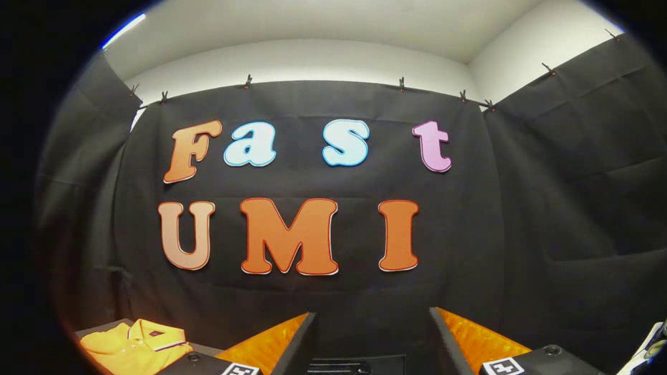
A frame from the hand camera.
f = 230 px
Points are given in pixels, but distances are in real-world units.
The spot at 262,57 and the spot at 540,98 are 212.0cm apart.
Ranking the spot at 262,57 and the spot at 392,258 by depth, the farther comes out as the spot at 262,57.
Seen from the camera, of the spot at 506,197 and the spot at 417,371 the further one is the spot at 506,197.
